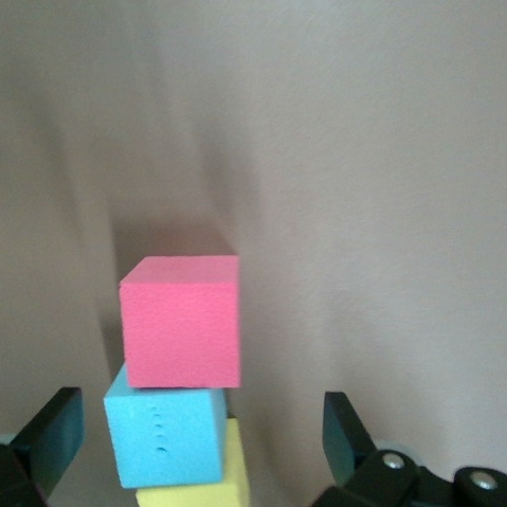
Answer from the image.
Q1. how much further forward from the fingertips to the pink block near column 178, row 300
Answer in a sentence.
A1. In the pointing direction, the distance still to close between the jaws and the pink block near column 178, row 300 is 3.9 cm.

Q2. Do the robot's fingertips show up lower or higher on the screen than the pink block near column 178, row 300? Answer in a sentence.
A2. In the photo, the robot's fingertips appear lower than the pink block near column 178, row 300.

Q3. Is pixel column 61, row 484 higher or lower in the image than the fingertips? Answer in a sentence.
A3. In the image, pixel column 61, row 484 appears lower than the fingertips.

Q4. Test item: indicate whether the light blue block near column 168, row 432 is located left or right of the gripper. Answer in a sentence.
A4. Measured against the claw, the light blue block near column 168, row 432 lies left.

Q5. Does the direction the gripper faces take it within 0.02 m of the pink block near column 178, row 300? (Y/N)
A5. N

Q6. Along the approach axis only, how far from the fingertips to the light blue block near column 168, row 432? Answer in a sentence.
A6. The approach-axis offset between the TCP and the light blue block near column 168, row 432 is 5.1 cm.

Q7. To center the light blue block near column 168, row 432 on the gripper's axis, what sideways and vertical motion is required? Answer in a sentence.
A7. In the gripper's frame, pointing the fingers straight at the light blue block near column 168, row 432 calls for a shift of 2.2 cm left and 3.6 cm down.

